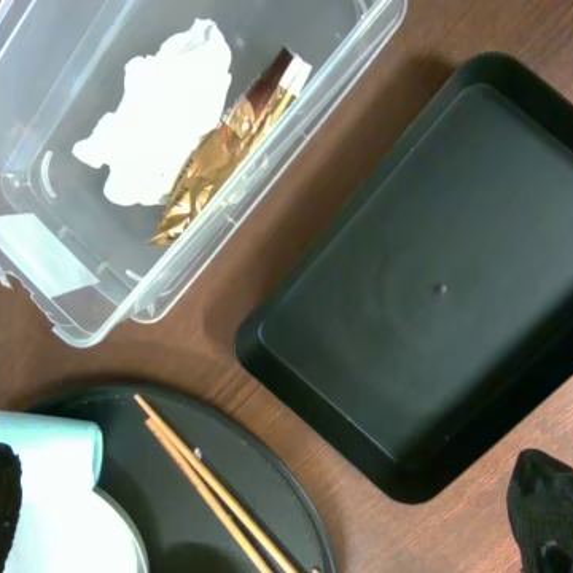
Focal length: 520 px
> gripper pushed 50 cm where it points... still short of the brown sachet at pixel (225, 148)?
No.
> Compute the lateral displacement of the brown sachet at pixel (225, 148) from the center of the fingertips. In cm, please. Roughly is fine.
Left 3 cm.
